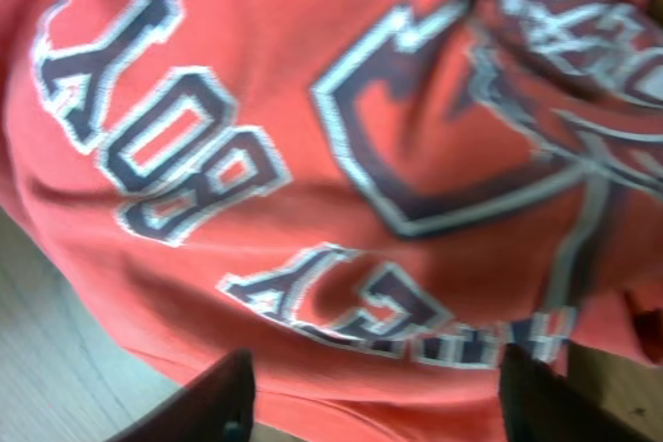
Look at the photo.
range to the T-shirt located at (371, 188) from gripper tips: 7.1 cm
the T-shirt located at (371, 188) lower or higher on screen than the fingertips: higher
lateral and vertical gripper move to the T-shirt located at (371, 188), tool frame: 0.1 cm to the left; 2.2 cm up
